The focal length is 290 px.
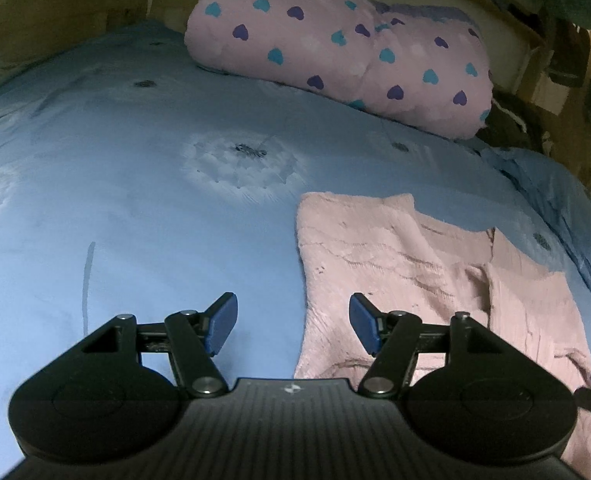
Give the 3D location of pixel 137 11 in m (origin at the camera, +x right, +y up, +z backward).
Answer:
(-0.755, 1.084, -0.898)

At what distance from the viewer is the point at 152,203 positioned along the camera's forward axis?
276 mm

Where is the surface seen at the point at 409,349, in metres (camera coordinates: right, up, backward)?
(0.035, -0.034, -0.079)

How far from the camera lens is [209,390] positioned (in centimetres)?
5.9

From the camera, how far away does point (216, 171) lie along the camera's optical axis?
34.2 centimetres

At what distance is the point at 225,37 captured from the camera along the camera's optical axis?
1.944 feet

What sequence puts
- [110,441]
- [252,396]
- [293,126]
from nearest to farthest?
[110,441]
[252,396]
[293,126]

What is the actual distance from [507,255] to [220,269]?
1.320ft

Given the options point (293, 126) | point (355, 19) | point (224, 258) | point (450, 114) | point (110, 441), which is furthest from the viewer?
point (450, 114)

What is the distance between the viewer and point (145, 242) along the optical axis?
239 millimetres

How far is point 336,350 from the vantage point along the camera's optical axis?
19.3 centimetres

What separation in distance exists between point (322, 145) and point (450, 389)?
450 mm

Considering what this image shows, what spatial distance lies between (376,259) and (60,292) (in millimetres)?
276

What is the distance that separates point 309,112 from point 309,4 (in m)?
0.319

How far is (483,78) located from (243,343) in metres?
0.857

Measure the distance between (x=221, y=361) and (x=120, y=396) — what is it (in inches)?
5.60

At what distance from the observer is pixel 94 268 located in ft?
0.666

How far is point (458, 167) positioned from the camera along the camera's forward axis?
0.607 metres

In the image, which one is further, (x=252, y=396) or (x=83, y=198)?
(x=83, y=198)

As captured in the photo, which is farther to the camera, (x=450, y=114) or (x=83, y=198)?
(x=450, y=114)

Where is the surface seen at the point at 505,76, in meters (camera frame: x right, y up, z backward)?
(1.097, 0.838, -1.028)

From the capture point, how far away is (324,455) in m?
0.041

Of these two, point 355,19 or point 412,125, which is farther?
point 412,125
